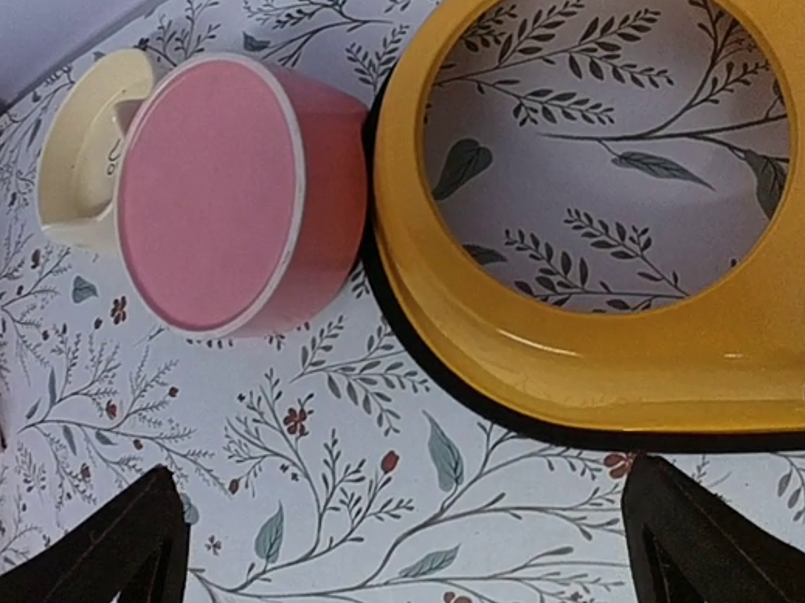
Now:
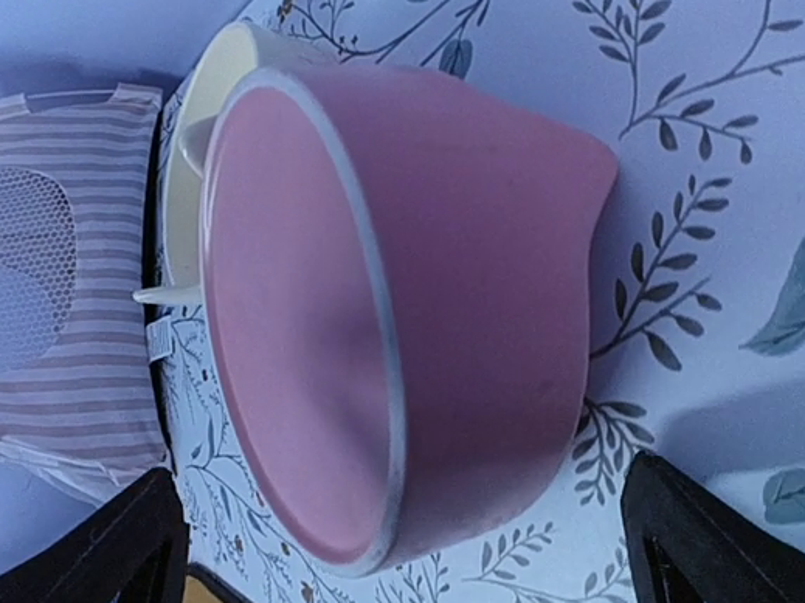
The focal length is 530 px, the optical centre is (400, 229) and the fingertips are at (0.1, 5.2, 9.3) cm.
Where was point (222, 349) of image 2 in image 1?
[127, 235]
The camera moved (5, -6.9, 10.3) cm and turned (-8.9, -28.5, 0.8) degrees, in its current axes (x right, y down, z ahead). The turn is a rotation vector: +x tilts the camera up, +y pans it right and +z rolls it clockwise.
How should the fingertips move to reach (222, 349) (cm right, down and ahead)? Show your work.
Same point in image 1: (127, 235)
Lens distortion: too large to triangulate
Depth: about 15.6 cm
Right of the camera: about -5.5 cm
Down from the camera: about 3.8 cm
Offset = (right, down, depth) - fingertips = (-5.5, 3.8, 15.6) - (0.1, 5.2, 9.3) = (-5.6, -1.4, 6.3) cm
Would the fingertips close on that exact spot? no
